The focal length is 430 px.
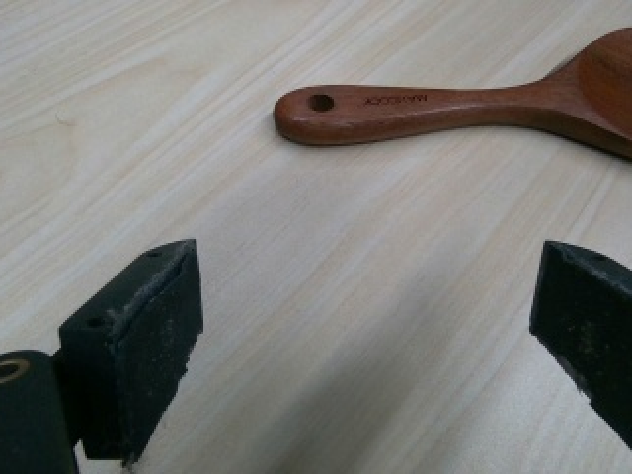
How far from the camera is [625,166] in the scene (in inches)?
6.81

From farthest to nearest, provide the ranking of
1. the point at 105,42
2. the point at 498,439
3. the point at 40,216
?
the point at 105,42
the point at 40,216
the point at 498,439

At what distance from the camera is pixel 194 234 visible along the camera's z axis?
0.149 metres

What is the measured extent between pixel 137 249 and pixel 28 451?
0.337ft

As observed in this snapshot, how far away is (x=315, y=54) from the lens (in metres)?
0.190

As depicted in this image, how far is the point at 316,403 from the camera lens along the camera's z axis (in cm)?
12.8

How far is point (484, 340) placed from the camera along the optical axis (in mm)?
139

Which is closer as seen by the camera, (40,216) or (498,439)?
(498,439)

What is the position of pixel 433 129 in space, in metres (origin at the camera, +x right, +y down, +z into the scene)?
(0.047, -0.043, 0.169)

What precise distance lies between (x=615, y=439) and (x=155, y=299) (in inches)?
5.53

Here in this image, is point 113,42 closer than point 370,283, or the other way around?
point 370,283

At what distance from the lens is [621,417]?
72mm

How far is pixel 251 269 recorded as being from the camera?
145mm

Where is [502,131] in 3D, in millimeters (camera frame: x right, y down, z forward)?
(78, -44, 176)

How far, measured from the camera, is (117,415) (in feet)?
0.218

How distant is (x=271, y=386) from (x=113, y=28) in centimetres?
16.7

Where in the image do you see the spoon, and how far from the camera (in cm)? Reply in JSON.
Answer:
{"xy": [506, 101], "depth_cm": 16.6}
